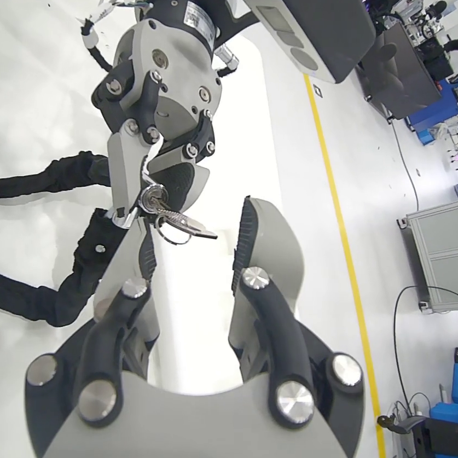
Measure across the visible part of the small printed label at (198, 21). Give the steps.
Physical size ~ 2.6 cm
Opposite edges: (185, 9), (214, 36)
Apparent size = sqrt((214 - 185)**2 + (36 - 9)**2) = 40 px
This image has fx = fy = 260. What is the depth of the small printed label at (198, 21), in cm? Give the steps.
Distance = focal length * physical size / apparent size = 260 * 2.6 / 40 = 16.9 cm
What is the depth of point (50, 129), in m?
0.301
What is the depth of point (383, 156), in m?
2.988
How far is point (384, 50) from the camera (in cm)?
305.3
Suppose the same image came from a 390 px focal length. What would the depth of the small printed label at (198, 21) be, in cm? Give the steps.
Distance = focal length * physical size / apparent size = 390 * 2.6 / 40 = 25.4 cm
